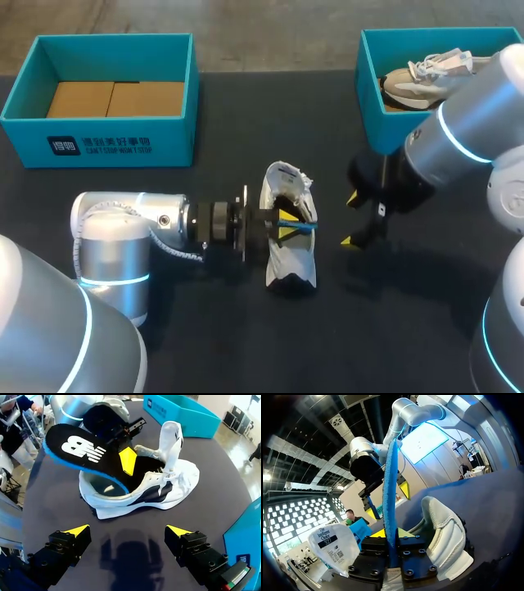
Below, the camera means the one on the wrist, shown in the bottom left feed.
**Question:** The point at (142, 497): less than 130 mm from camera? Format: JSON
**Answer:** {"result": false}

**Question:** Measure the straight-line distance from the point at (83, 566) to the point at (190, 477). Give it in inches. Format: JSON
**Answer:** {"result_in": 12.9}

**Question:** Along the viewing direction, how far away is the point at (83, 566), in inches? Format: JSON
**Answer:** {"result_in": 7.2}

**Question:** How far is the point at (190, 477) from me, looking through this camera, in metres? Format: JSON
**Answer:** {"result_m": 0.215}

